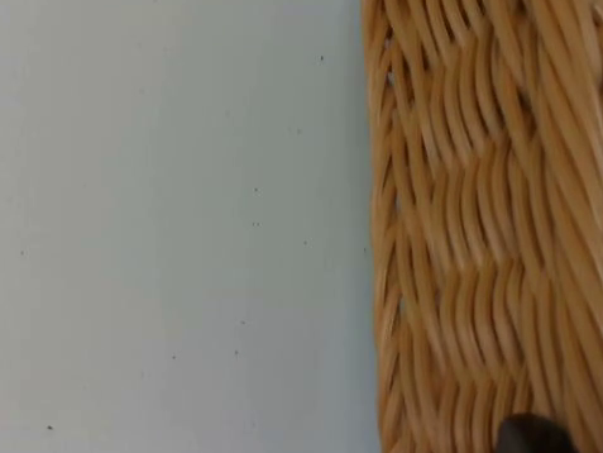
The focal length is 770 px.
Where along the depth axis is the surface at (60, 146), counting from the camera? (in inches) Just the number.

8.9

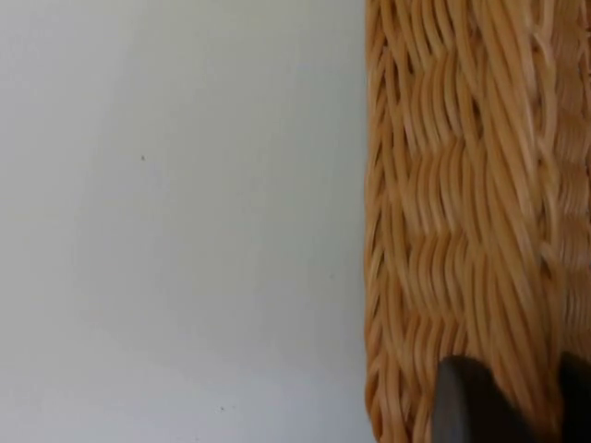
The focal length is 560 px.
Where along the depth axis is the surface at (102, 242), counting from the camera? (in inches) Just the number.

7.1

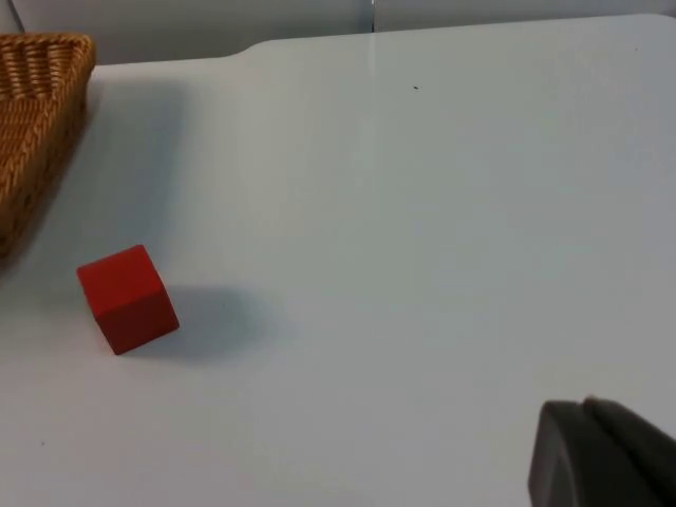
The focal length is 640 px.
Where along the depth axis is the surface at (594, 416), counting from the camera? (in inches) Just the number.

4.3

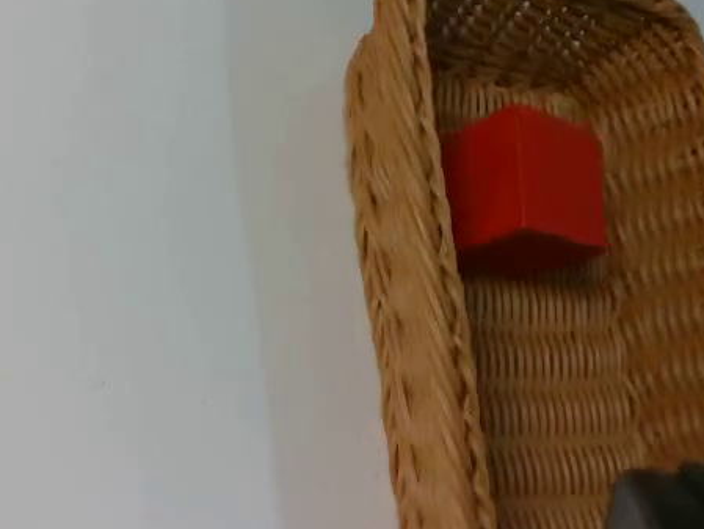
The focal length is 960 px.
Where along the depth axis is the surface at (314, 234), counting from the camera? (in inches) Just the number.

14.9

